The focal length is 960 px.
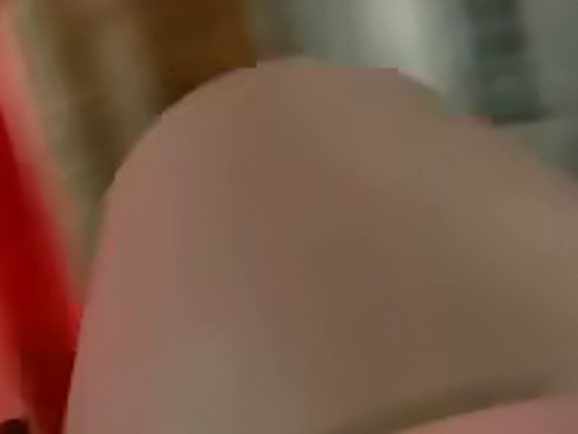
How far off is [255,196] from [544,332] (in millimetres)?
35

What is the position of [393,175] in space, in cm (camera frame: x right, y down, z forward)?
(0.9, -0.4, 8.9)

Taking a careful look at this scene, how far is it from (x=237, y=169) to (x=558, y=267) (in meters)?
0.037

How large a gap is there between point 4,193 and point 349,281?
0.581ft

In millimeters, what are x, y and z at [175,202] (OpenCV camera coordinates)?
(-12, -2, 101)

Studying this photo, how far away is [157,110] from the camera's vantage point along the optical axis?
0.938 feet

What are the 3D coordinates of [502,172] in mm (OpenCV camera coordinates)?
(18, -4, 91)

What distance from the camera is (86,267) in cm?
26.2

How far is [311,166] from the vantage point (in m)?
0.094

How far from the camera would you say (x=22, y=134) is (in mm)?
231

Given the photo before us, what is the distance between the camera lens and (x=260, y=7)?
318 mm

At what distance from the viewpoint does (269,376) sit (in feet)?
0.218

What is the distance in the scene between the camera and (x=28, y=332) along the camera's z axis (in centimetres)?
24.2

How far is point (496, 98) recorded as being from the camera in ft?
0.886

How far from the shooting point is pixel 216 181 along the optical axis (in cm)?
9.9
